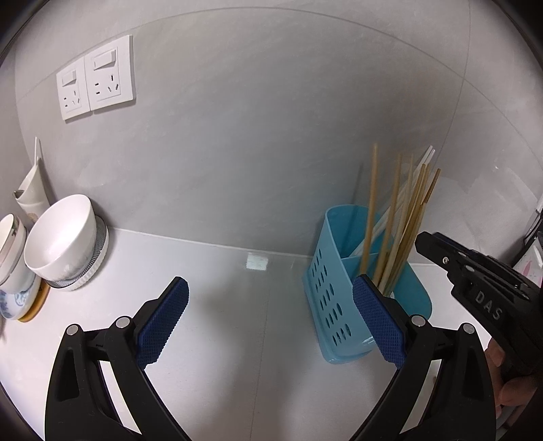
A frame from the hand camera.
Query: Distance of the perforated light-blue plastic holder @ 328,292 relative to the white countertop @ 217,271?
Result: 16.8 centimetres
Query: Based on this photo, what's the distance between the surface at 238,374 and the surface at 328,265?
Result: 17.0 centimetres
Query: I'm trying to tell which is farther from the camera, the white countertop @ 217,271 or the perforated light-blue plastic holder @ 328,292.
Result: the white countertop
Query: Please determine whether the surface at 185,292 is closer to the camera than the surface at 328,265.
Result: yep
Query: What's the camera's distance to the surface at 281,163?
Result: 23.0 centimetres
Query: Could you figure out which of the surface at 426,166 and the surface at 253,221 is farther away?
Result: the surface at 253,221
